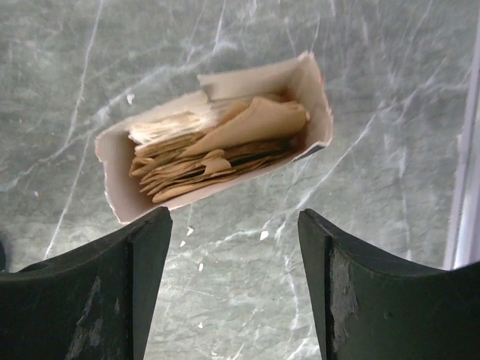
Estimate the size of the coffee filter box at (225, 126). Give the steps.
True size ~ 14.1 cm
Edge pixels: (105, 175), (323, 88)
Size in the image = sqrt((323 - 105)**2 + (175 - 88)**2) = 235 px
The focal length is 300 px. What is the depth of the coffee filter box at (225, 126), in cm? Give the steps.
Distance from the camera = focal length * true size / size in the image = 300 * 14.1 / 235 = 18.0 cm
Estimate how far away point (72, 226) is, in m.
0.309
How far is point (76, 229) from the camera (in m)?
0.309
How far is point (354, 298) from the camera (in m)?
0.074
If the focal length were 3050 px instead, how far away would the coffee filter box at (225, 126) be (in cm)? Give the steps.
Distance from the camera = focal length * true size / size in the image = 3050 * 14.1 / 235 = 183.0 cm
